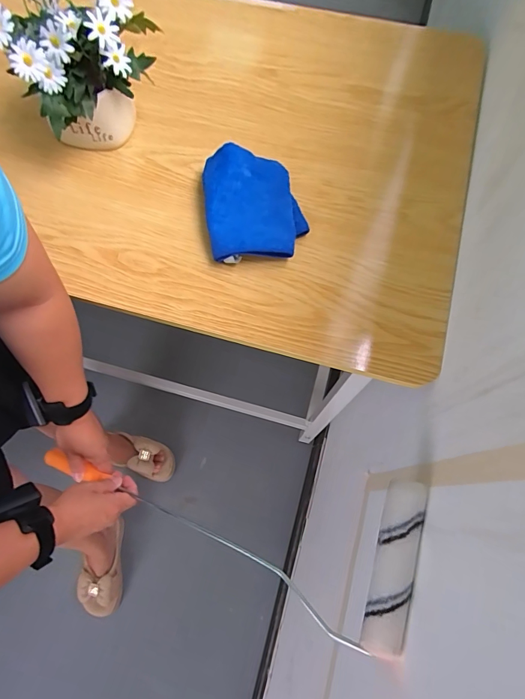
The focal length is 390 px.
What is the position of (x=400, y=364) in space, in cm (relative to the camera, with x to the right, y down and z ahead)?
(15.3, 2.0, 45.1)

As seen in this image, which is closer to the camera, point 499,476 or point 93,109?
point 499,476

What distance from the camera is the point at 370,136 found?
583 mm

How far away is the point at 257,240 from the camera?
1.566ft

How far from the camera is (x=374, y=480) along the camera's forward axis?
1.874 feet

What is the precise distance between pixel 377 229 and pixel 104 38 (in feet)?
1.217

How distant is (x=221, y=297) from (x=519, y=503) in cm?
35.0

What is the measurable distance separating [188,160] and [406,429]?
2.412 feet

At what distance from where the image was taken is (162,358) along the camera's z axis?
1.179 m

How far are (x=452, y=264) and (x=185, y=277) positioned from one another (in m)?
0.327

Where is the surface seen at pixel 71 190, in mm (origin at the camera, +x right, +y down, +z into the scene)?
(-259, -210, 528)

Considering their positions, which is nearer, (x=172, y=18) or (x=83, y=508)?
(x=83, y=508)

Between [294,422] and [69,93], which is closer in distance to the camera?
[69,93]

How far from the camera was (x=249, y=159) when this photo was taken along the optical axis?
510mm

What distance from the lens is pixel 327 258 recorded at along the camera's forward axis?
0.503 metres

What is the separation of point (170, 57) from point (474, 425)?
0.668 m

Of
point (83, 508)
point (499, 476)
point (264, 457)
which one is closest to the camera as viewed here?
point (499, 476)

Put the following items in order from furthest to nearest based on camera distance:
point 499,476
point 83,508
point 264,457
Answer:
point 264,457
point 83,508
point 499,476

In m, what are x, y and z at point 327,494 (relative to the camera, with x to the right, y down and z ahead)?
(0.163, 0.380, 0.994)

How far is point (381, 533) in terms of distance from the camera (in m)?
0.371

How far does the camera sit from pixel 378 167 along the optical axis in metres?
0.561

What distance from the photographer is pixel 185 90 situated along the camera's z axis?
0.605 m

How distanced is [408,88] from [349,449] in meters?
0.745
